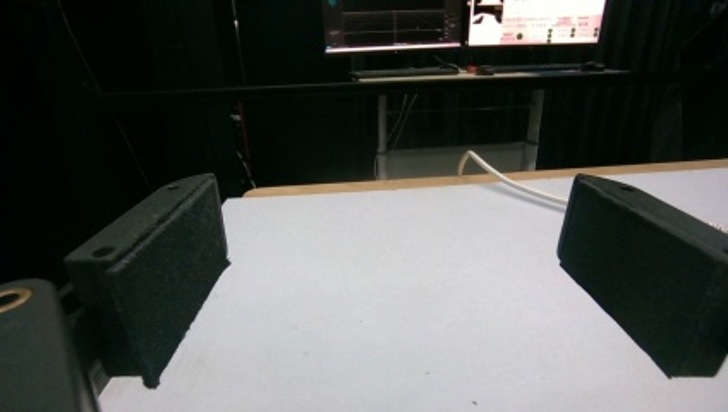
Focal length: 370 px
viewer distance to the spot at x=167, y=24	1236 millimetres.
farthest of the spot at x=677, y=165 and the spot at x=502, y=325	The spot at x=677, y=165.
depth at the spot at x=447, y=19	1676 millimetres.
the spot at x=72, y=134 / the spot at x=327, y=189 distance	1028 millimetres.
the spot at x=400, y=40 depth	1676 millimetres.
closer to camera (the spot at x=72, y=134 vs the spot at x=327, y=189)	The spot at x=327, y=189.
